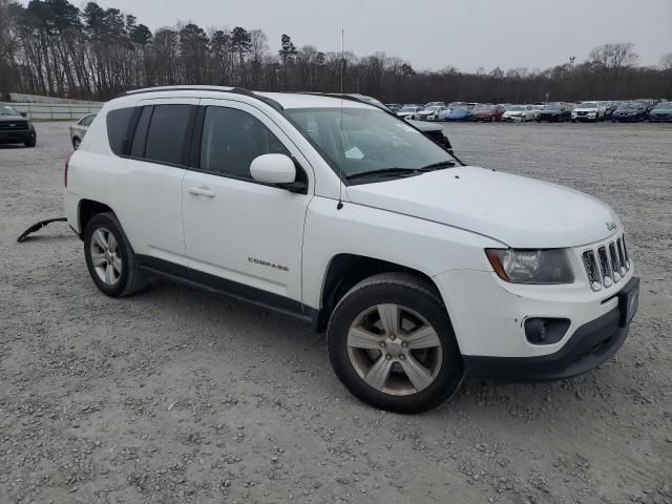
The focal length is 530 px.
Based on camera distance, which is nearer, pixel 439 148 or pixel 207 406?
pixel 207 406

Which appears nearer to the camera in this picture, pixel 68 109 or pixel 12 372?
pixel 12 372

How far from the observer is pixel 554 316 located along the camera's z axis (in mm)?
2574

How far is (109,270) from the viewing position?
479 centimetres

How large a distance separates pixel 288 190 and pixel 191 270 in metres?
1.18

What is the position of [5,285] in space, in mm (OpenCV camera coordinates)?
(-3263, 327, 5195)

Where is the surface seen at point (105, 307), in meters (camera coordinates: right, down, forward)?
(-2.05, 0.49, 4.67)

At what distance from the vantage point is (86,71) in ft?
254

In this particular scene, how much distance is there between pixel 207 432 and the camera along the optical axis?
2.93 m

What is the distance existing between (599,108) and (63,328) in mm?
46797

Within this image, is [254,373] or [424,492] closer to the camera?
[424,492]

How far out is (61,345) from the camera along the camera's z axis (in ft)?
12.9

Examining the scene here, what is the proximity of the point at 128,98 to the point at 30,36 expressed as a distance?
85.6 metres

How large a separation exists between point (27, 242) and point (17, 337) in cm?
322

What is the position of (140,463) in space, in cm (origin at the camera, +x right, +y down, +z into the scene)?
(-99, 107, 267)

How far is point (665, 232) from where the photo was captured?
7148 millimetres

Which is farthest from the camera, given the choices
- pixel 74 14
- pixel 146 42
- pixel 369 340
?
pixel 74 14

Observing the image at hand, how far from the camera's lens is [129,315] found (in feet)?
14.7

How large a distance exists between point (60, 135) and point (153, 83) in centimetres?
1105

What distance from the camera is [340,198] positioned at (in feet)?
10.2

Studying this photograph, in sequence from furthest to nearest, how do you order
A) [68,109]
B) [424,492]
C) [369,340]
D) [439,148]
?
[68,109] → [439,148] → [369,340] → [424,492]

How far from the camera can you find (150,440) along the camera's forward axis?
285 centimetres

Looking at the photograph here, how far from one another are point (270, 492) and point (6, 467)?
134 cm
